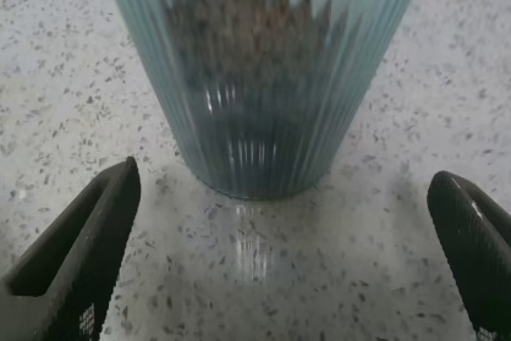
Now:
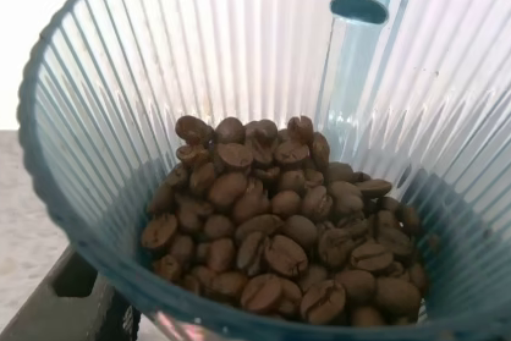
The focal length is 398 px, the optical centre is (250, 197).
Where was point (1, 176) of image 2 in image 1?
out of view
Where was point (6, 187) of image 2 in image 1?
out of view
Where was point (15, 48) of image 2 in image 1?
out of view
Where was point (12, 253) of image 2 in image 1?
out of view
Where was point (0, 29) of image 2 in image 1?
out of view
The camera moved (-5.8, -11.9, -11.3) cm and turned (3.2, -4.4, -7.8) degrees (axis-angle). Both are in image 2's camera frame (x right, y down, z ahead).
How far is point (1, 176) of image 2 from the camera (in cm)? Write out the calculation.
Match in image 1: out of view, so can't triangulate
Depth: about 36.0 cm
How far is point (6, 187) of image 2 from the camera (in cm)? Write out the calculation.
Match in image 1: out of view, so can't triangulate
Depth: about 35.5 cm
